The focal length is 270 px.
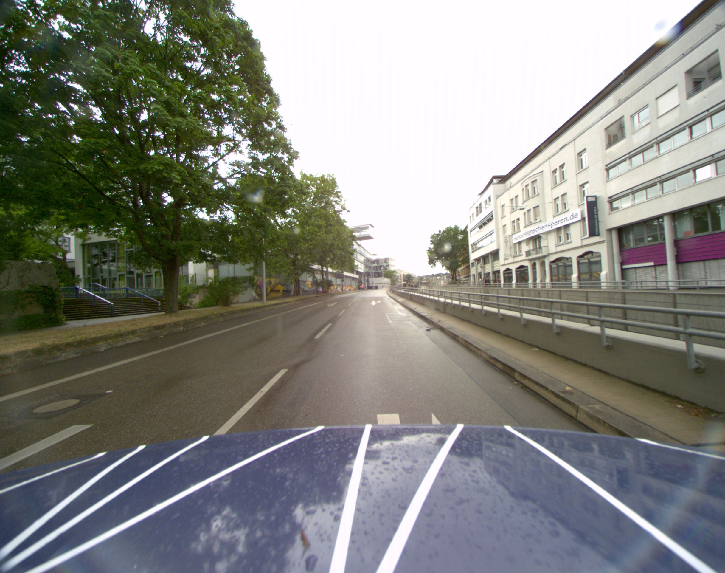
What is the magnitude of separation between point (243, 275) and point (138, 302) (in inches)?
474

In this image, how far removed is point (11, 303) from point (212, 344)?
514 inches

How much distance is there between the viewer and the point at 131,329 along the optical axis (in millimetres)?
10586

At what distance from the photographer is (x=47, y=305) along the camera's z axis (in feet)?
48.2

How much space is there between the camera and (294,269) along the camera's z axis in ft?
87.6

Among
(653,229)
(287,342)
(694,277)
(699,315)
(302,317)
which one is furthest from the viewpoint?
(653,229)

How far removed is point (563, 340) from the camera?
4471 millimetres

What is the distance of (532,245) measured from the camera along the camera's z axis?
36.7 meters

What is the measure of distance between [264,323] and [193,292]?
1728 centimetres

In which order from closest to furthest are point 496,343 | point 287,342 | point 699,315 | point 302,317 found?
point 496,343 < point 287,342 < point 699,315 < point 302,317

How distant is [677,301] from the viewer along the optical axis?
9610 millimetres

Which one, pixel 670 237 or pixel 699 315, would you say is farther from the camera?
pixel 670 237

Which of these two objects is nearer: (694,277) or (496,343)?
(496,343)

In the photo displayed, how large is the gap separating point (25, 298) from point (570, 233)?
43.8 m

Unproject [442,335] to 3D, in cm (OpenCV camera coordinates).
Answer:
(248, 153, 829)

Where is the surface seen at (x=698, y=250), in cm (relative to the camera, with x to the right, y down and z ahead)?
(2391, -251, 1867)

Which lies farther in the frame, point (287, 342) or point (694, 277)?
point (694, 277)

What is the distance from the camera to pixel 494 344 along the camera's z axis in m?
6.35

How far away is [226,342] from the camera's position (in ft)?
29.3

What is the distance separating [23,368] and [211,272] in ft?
89.1

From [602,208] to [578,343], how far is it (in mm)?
30257

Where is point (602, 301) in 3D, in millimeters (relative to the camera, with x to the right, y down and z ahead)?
(11674, 741, 12874)

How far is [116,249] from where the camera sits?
141ft
